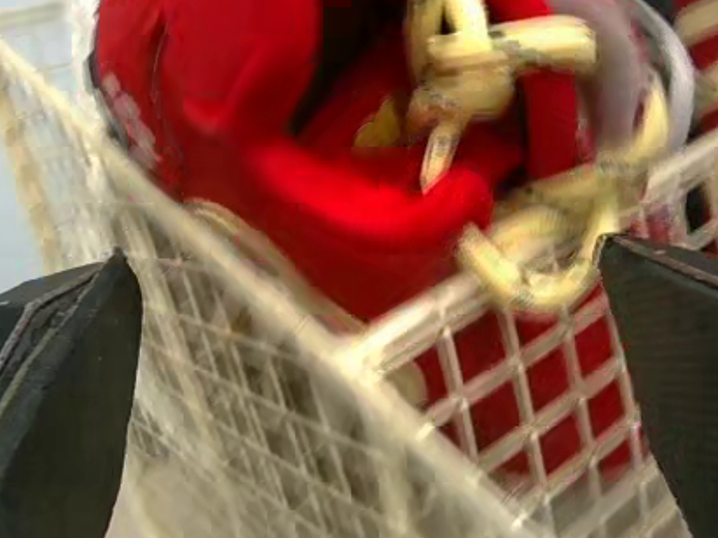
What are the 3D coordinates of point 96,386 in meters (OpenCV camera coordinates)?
(-0.029, 0.013, 0.076)

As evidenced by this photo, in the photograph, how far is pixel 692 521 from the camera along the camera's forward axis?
85mm

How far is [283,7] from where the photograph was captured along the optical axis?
105 mm

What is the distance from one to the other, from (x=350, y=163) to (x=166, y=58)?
0.038 m

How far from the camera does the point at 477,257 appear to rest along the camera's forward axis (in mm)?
120

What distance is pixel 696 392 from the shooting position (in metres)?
0.082

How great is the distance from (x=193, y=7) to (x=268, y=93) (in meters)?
0.021

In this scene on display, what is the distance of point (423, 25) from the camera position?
0.377 ft

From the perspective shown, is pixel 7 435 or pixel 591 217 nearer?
pixel 7 435

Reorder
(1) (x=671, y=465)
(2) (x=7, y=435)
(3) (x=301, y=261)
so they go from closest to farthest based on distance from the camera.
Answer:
(2) (x=7, y=435) < (1) (x=671, y=465) < (3) (x=301, y=261)

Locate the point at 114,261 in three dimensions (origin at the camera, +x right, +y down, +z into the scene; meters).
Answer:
(-0.033, -0.001, 0.091)

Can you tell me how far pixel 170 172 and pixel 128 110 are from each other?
0.016 metres

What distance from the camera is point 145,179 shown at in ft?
0.493

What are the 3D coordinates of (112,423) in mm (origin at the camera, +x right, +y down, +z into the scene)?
(-30, 19, 83)

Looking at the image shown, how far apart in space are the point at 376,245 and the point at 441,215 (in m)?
0.011

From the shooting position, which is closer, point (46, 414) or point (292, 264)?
point (46, 414)

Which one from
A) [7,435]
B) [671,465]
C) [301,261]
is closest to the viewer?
[7,435]

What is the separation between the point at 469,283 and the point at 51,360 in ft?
0.245

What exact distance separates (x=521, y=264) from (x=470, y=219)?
15 millimetres

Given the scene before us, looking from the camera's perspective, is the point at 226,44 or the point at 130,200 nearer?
the point at 226,44

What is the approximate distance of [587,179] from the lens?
0.125 metres

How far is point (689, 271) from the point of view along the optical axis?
0.278ft

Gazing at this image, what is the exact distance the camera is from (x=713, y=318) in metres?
0.078
